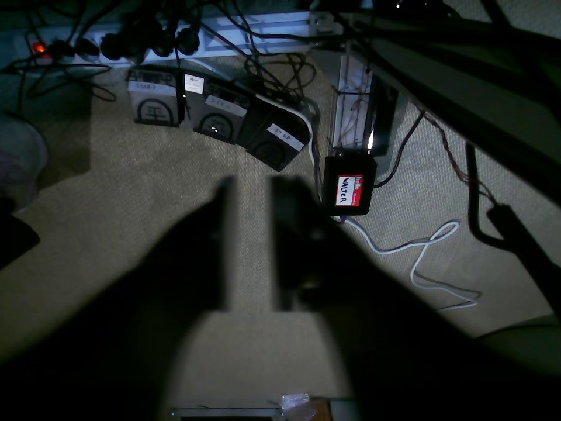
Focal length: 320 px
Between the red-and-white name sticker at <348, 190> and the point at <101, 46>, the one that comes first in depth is the point at <101, 46>.
